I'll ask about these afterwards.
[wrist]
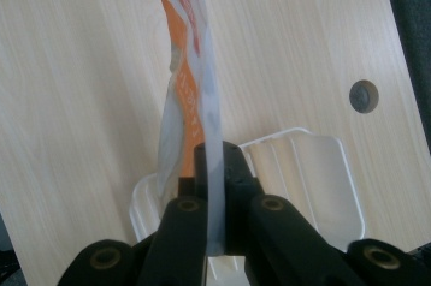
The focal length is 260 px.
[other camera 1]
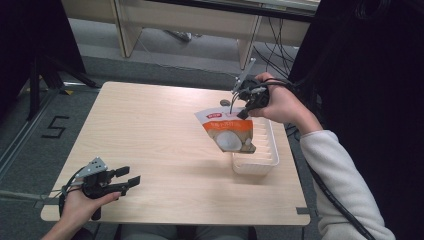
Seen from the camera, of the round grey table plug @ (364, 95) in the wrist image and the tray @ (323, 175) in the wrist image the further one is the round grey table plug.
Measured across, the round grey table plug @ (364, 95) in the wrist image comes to 5 centimetres.
